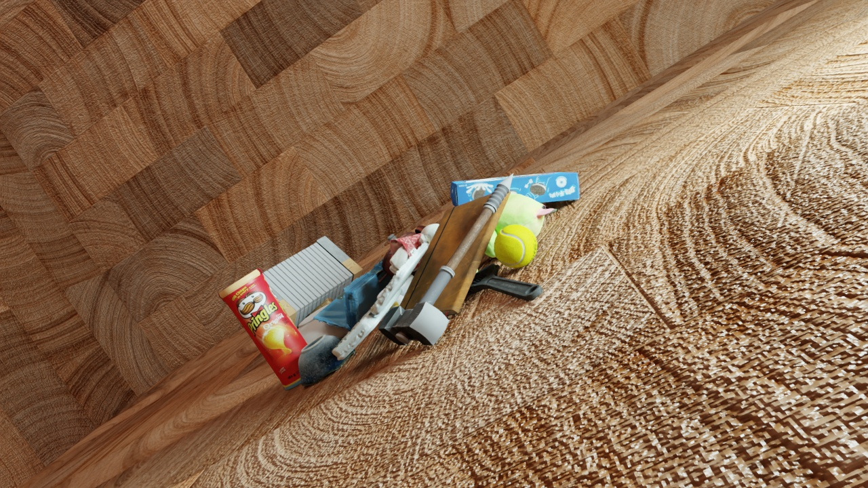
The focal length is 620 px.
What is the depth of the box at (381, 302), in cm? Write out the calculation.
Edges: (428, 246), (336, 358)
Real size across the line of sight ≈ 23.4 cm
Size in pixels = √((428 - 336)² + (358 - 246)²) = 145 px
Depth = focal length · real size / size in pixels = 620 · 23.4 / 145 = 100.1 cm
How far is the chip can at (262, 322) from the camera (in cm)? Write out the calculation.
Edges: (229, 285), (299, 384)
Real size across the line of sight ≈ 22.1 cm
Size in pixels = √((299 - 229)² + (384 - 285)²) = 121 px
Depth = focal length · real size / size in pixels = 620 · 22.1 / 121 = 113.2 cm
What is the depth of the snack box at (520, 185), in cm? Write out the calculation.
Edges: (450, 195), (578, 185)
Real size across the line of sight ≈ 26.4 cm
Size in pixels = √((578 - 450)² + (195 - 185)²) = 128 px
Depth = focal length · real size / size in pixels = 620 · 26.4 / 128 = 127.9 cm
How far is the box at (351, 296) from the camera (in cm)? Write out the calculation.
Edges: (319, 320), (382, 262)
Real size across the line of sight ≈ 18.5 cm
Size in pixels = √((382 - 319)² + (320 - 262)²) = 86 px
Depth = focal length · real size / size in pixels = 620 · 18.5 / 86 = 133.4 cm
